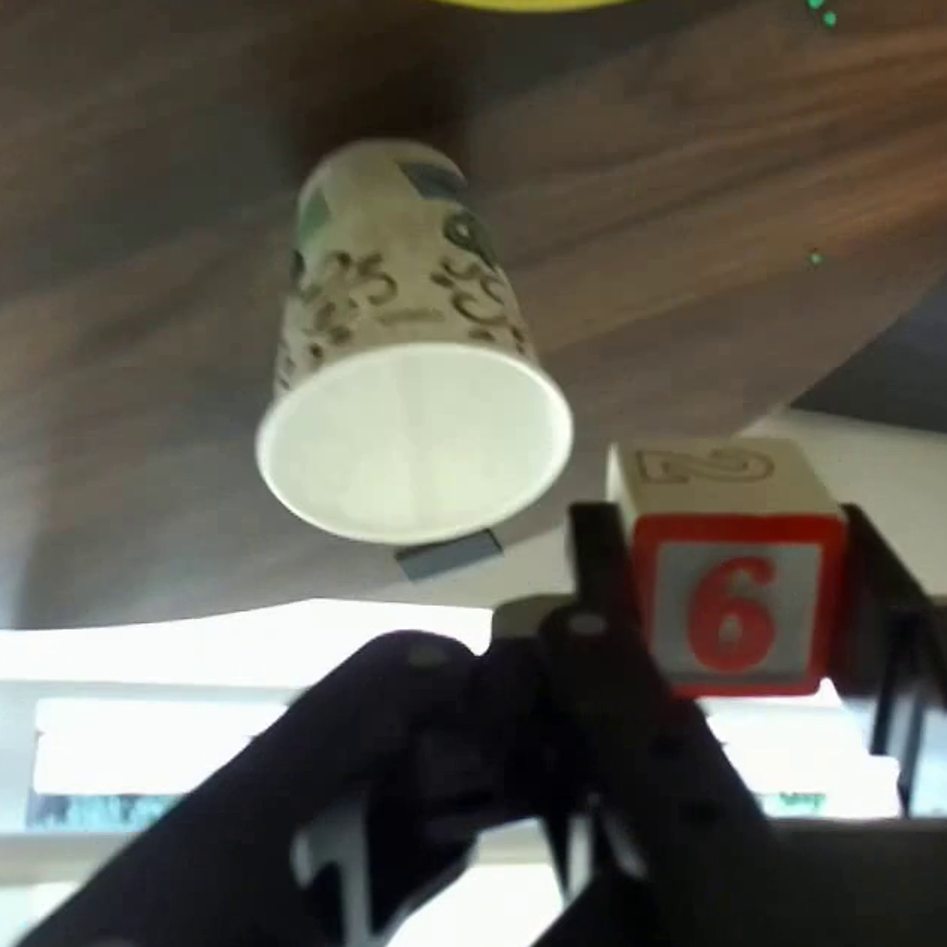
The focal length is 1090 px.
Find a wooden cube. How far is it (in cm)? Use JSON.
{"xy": [732, 515], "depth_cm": 14.7}
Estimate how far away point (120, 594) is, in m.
0.56
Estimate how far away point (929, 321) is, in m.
1.18
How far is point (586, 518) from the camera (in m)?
0.16
